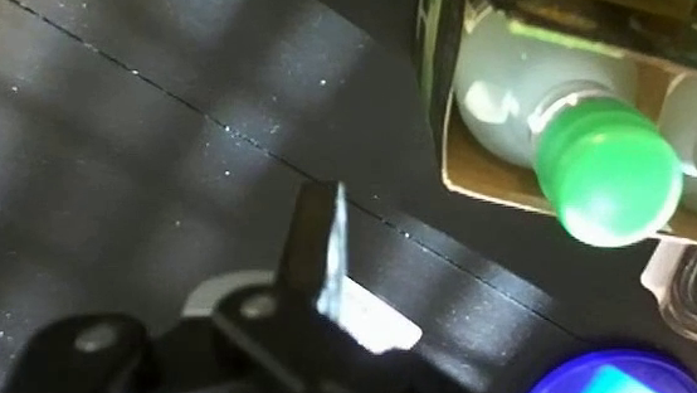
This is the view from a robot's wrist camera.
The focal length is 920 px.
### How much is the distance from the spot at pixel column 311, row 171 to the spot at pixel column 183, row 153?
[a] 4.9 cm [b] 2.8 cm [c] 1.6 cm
[a] 4.9 cm

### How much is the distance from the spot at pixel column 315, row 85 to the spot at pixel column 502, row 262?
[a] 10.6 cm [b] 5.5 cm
[a] 10.6 cm

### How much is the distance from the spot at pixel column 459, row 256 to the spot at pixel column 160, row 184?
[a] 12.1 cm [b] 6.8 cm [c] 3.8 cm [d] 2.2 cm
[a] 12.1 cm

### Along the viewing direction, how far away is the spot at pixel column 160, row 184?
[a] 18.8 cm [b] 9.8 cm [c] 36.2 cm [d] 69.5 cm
[c] 36.2 cm

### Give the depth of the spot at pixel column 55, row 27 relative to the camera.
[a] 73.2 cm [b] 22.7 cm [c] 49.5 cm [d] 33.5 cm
[d] 33.5 cm

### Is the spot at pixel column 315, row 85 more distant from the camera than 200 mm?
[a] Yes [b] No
[a] Yes

